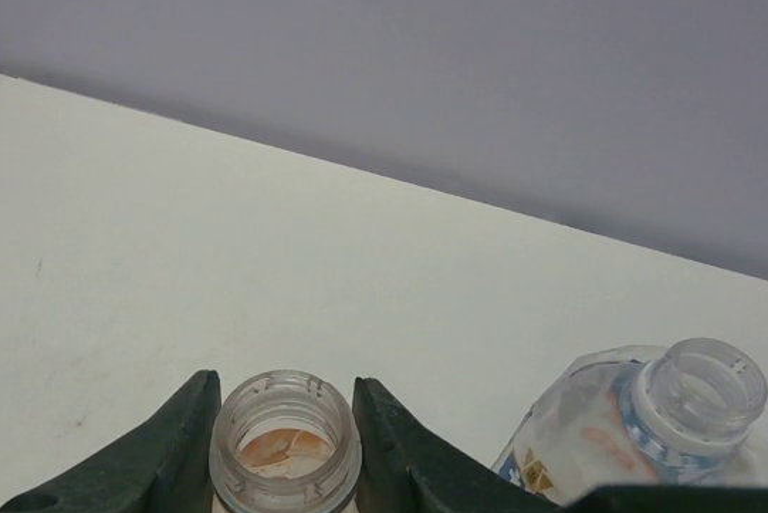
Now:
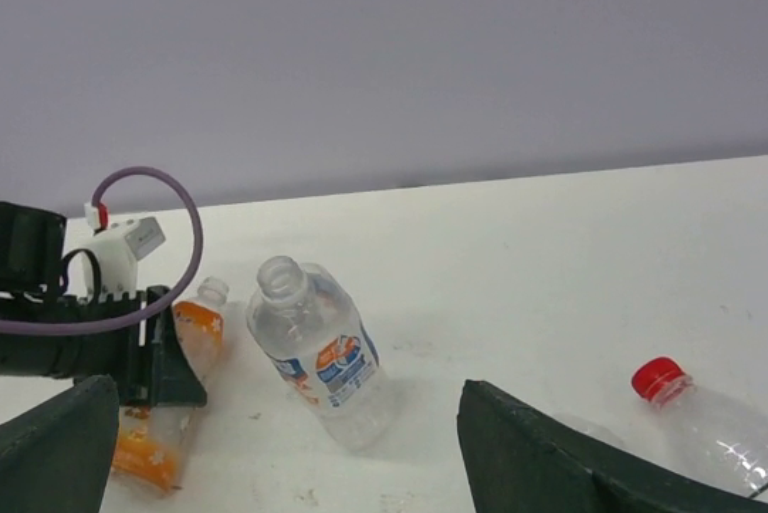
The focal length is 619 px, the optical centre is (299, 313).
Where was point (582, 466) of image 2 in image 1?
on the gripper
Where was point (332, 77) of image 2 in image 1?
[600, 36]
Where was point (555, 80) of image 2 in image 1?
out of view
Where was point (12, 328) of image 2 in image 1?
moved
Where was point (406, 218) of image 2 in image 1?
[584, 272]
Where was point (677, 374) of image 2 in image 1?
out of view
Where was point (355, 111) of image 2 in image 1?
[591, 100]
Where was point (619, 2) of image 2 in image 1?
out of view
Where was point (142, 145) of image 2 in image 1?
[235, 23]
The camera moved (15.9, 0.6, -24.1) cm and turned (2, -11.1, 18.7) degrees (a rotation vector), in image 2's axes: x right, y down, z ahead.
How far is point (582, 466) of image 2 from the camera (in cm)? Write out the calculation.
Same point in image 1: it moves with the camera, so can't triangulate
Estimated depth ~ 8.9 cm
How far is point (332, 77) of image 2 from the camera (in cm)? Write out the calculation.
Same point in image 1: (600, 36)
Lens distortion: small
Corrected for the turn = (600, 36) rotated by (-2, 11.1, -18.7) degrees = (639, -75)
Parallax in x = 639 - 332 = 307 px
Pixels from centre = 639 - 299 = 340 px
Depth = (focal length * move right - pixels from centre * move ahead) / parallax = (619 * 15.9 - 340 * (-24.1)) / 307 = (9842.1 - (-8194)) / 307 = 18036.1 / 307 = 58.7 cm
